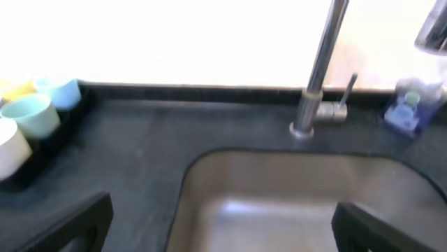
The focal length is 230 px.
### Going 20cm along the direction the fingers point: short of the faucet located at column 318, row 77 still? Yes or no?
yes

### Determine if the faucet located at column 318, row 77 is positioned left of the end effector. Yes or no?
no

